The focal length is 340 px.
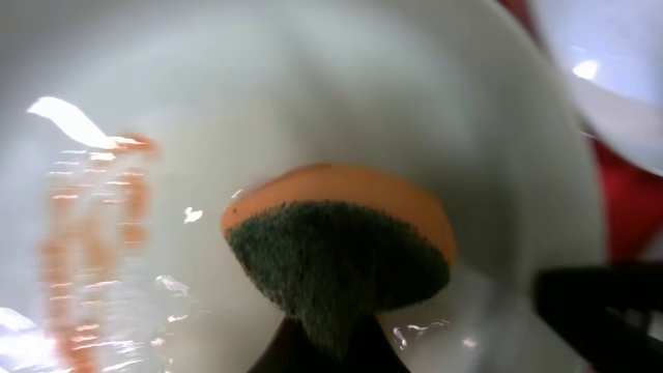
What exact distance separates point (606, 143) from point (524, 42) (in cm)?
5.5

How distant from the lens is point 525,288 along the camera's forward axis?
10.5 cm

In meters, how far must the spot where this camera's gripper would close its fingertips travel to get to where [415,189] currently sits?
0.042

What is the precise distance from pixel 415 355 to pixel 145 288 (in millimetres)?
82

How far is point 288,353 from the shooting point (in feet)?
0.200

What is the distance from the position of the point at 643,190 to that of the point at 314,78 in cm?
13.2

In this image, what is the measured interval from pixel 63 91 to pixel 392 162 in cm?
8.1

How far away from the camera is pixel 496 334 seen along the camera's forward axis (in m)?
0.108

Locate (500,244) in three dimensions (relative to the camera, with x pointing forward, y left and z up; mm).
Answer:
(104, -52, -17)

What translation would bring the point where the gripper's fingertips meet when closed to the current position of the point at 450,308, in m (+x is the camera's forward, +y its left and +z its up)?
(0.011, -0.038, -0.005)

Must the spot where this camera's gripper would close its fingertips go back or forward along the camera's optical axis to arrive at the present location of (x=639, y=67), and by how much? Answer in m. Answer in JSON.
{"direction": "forward", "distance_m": 0.021}

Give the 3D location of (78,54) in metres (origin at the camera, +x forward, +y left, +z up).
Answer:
(0.075, 0.057, 0.030)

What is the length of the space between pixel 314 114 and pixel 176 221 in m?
0.045

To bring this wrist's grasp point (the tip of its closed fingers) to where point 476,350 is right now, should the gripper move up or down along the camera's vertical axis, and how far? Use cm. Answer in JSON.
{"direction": "down", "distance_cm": 1.9}

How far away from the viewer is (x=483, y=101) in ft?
0.302

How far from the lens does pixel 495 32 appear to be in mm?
86

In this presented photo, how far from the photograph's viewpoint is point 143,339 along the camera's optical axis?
8.8cm

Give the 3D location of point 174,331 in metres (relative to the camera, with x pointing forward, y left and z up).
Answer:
(0.089, 0.042, -0.038)

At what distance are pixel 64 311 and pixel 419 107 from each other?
10.5cm

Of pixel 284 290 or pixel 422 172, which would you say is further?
pixel 422 172

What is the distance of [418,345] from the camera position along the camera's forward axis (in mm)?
107

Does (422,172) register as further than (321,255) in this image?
Yes

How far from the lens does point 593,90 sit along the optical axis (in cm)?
11.1

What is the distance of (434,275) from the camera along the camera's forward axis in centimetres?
8.5
